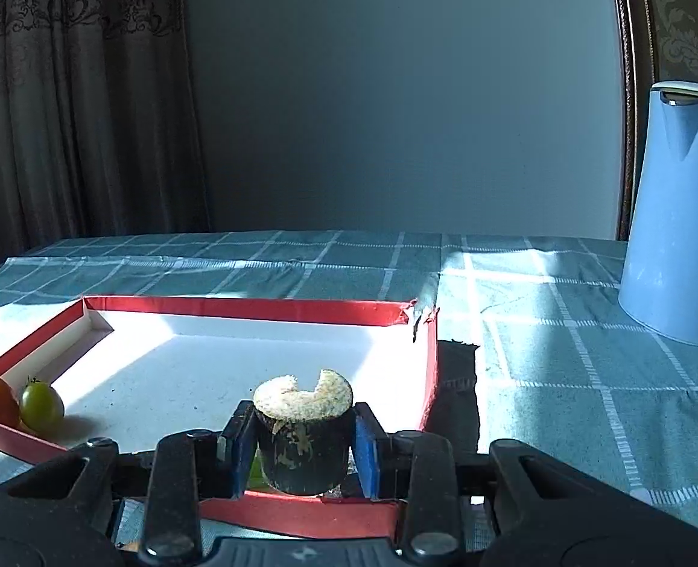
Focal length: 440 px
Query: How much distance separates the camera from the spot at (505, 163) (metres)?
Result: 1.005 metres.
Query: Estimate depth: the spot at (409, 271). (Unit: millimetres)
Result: 498 millimetres.
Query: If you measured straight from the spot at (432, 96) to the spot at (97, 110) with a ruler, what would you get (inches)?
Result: 33.4 inches.
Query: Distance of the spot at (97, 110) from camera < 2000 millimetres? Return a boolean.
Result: True
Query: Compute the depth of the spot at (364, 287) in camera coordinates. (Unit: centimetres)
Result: 46.2 centimetres.
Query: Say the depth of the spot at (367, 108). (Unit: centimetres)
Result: 111.3 centimetres.
